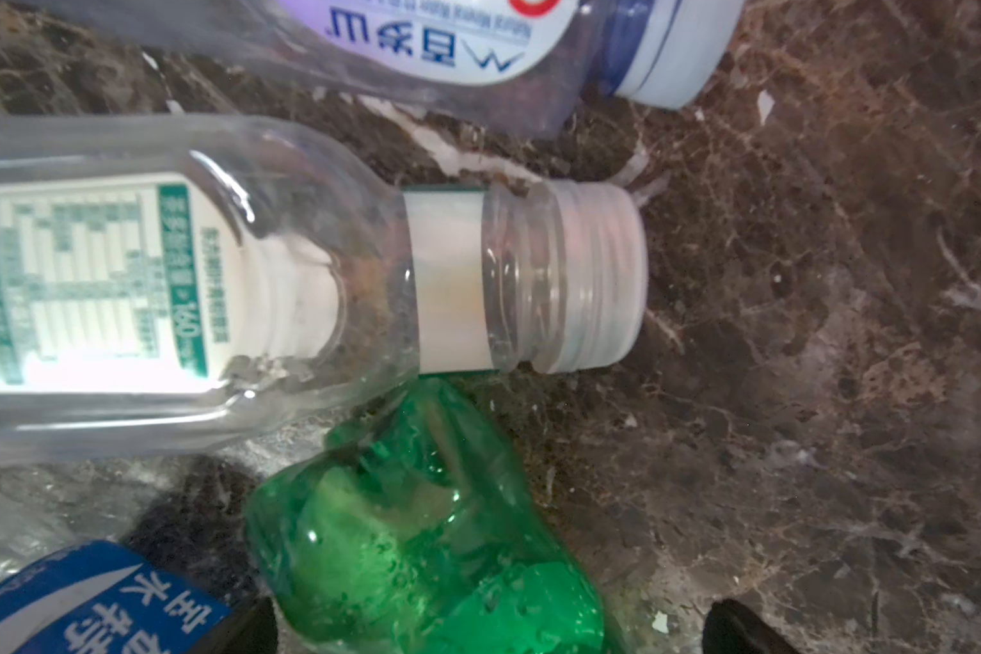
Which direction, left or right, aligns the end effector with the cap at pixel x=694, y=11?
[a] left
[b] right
b
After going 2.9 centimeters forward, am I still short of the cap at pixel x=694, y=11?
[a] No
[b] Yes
b
